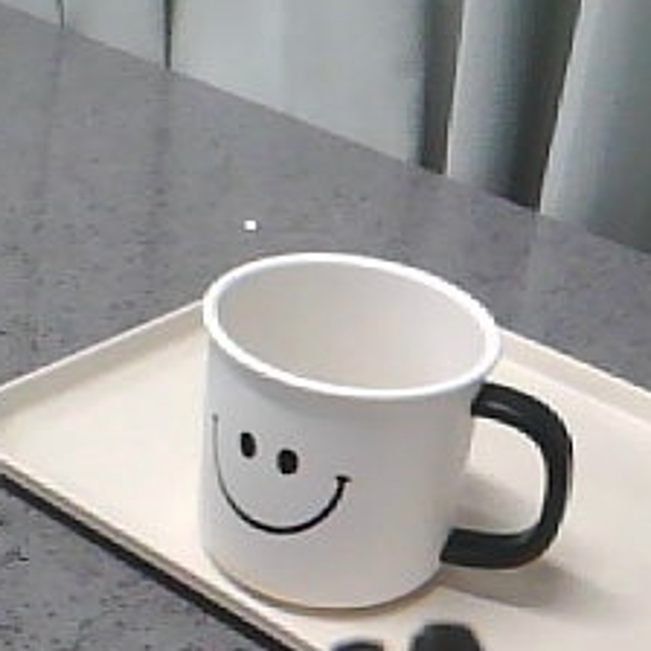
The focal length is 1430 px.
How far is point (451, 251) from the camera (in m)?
0.719
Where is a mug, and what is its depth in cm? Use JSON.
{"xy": [353, 361], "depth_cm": 49.5}
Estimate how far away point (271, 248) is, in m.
0.693
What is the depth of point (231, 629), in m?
0.448
